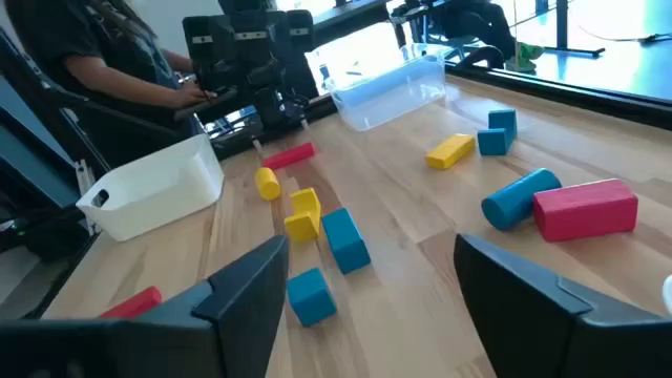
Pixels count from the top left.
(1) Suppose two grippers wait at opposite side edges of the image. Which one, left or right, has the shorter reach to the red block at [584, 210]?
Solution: right
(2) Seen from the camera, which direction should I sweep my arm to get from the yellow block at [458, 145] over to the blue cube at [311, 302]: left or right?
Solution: left
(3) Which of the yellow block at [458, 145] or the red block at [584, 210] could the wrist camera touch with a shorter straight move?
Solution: the red block
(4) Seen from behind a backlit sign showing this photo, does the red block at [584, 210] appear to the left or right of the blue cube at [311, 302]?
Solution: left
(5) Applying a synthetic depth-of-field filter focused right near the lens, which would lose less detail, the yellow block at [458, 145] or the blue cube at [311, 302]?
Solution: the blue cube
